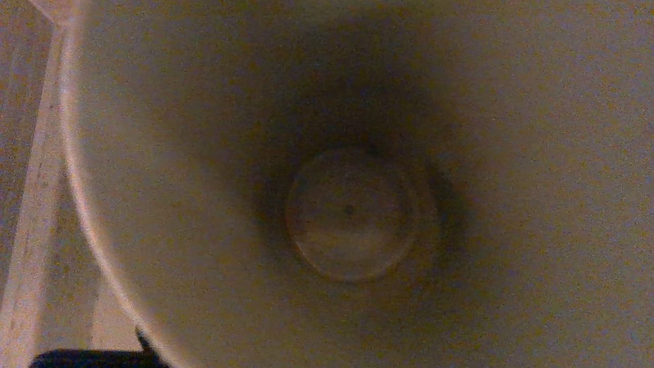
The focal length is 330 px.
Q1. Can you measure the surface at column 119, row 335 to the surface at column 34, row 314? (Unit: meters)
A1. 0.043 meters

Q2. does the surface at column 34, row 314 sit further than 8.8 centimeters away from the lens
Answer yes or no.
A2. yes

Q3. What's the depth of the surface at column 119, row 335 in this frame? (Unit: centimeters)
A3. 19.3 centimeters

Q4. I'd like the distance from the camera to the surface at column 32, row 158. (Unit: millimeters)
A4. 190 millimeters

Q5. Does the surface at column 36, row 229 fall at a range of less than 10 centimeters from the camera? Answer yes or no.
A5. no

